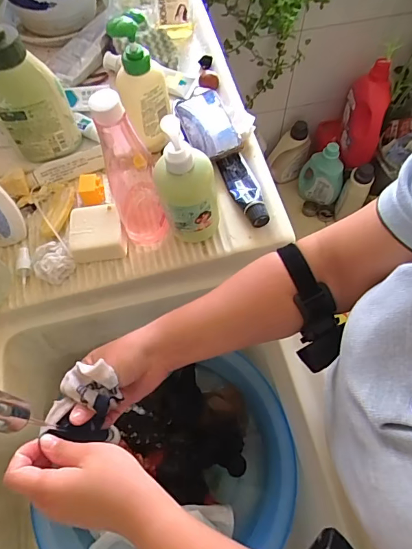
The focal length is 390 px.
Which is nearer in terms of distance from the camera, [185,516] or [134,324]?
[185,516]

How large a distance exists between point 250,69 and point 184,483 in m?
1.268

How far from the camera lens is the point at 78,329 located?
58.6 centimetres

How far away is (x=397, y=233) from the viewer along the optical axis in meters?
0.309

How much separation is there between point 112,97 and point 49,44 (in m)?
0.484

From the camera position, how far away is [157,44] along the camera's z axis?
69.5 centimetres

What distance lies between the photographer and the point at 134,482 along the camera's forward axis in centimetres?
31.7

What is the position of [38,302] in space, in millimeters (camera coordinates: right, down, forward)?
(-223, 38, 526)

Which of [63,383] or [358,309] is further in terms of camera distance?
[63,383]

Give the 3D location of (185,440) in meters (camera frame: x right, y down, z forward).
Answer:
(-0.030, 0.243, 0.575)

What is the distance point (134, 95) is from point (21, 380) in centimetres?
42.4

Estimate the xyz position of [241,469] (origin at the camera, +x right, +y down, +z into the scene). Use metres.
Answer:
(0.053, 0.290, 0.589)

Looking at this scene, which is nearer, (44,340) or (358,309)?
(358,309)

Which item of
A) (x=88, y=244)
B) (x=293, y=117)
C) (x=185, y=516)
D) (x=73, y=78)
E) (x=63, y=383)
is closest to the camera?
(x=185, y=516)

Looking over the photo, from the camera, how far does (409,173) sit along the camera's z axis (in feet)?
1.017

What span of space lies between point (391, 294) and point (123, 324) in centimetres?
42.5

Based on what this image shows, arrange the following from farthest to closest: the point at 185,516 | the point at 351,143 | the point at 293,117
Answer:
the point at 293,117 → the point at 351,143 → the point at 185,516

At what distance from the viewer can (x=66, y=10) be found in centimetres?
72.0

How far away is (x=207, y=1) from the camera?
1.038 m

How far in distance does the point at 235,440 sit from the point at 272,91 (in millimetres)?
1326

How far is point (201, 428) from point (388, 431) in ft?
1.207

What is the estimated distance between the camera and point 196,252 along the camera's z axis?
535 mm

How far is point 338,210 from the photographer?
1649 mm
